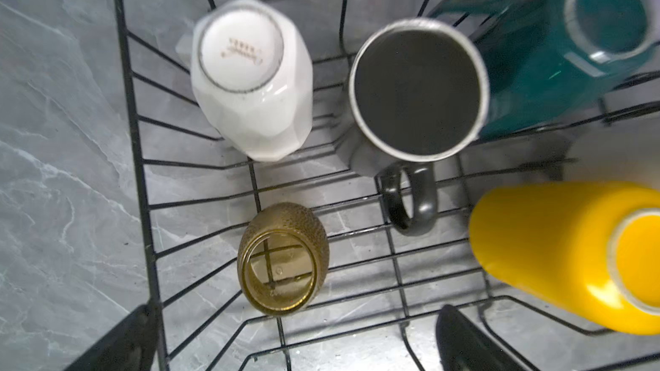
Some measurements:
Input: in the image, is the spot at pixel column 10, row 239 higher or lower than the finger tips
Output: Higher.
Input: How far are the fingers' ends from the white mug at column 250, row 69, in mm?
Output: 112 mm.
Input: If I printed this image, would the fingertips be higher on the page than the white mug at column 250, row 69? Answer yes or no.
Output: No.
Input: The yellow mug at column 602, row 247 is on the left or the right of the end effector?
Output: Right.
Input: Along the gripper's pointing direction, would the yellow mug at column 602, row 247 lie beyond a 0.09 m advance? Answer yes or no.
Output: No.
